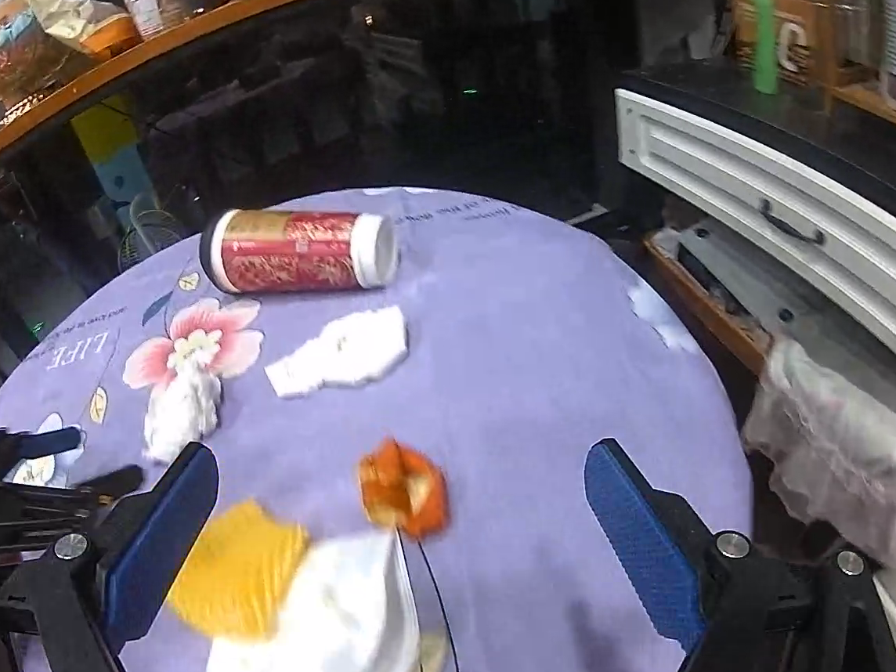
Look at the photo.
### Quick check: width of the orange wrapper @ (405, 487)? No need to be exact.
About 5 centimetres, judging by the image.

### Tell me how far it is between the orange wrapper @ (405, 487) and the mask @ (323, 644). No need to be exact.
Close to 10 centimetres.

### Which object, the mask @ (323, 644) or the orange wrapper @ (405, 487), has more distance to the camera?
The orange wrapper, it's more distant.

